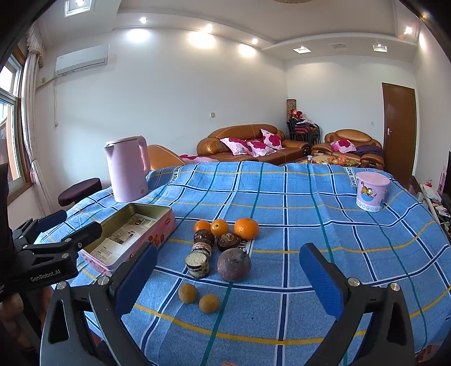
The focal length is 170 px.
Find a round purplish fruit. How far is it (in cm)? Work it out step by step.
Location: (234, 265)
Opposite edges: (216, 267), (251, 262)
Span in pixels = sqrt((251 - 216)^2 + (267 - 262)^2) = 35 px
True span ≈ 4.8 cm
Distance from the camera = focal length * true span / span in pixels = 170 * 4.8 / 35 = 23.3 cm
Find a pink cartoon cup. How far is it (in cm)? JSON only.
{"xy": [371, 191], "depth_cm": 31.7}
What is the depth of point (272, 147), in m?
2.914
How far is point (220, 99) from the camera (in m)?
2.762
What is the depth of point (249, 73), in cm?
299.3
